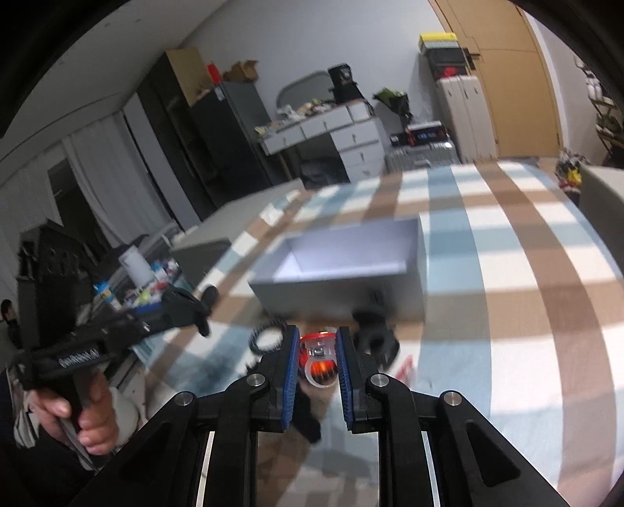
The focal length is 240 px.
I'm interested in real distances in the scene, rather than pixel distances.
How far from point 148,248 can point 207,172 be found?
1236mm

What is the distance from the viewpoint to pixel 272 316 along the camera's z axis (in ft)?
0.942

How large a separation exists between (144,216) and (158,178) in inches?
22.20

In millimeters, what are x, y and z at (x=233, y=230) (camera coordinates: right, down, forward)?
(-206, -99, 554)

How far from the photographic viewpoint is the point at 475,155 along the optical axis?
121.4 centimetres

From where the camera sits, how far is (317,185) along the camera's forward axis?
78.74 inches

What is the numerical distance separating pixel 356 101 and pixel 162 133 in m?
2.242

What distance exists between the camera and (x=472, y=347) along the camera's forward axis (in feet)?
0.531

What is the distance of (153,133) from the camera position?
2.062 meters

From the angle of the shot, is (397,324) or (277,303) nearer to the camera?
(397,324)

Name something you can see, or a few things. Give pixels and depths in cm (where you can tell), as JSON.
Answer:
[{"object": "grey box", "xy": [335, 293], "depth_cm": 21.9}, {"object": "cloth", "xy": [507, 312], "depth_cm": 16.8}, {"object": "black bead bracelet", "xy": [267, 338]}]

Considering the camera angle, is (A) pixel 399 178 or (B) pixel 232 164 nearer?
(A) pixel 399 178

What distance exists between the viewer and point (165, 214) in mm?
2796

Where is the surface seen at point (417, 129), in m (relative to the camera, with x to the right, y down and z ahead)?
(0.582, -0.836, 1.156)

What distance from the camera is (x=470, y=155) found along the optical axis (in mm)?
1234

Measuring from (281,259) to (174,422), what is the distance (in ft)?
0.890

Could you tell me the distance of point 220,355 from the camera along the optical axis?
0.276 m

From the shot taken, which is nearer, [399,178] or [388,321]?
[388,321]
